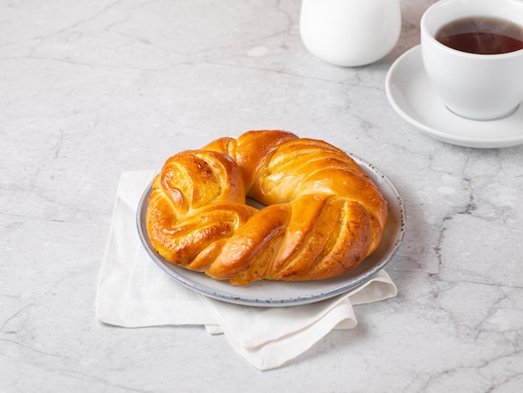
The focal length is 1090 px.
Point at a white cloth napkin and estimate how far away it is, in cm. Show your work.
Position in the image: (186, 306)
Edges: (104, 263), (354, 326)
Apparent size = √((354 - 104)² + (326 - 263)²) = 258 px
True size ≈ 18.7 cm
Depth = focal length × true size / apparent size = 1090 × 18.7 / 258 = 79.0 cm
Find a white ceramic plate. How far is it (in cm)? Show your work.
Position in the image: (291, 288)
Edges: (176, 280), (399, 242)
Apparent size = √((399 - 176)² + (280 - 242)²) = 226 px
True size ≈ 16.3 cm
Depth = focal length × true size / apparent size = 1090 × 16.3 / 226 = 78.6 cm
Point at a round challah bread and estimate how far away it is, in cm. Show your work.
Position in the image: (276, 232)
Edges: (148, 207), (385, 212)
Apparent size = √((385 - 148)² + (212 - 207)²) = 237 px
True size ≈ 17.3 cm
Depth = focal length × true size / apparent size = 1090 × 17.3 / 237 = 79.6 cm
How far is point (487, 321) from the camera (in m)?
0.78
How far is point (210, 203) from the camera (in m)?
0.80
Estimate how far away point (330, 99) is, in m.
1.03
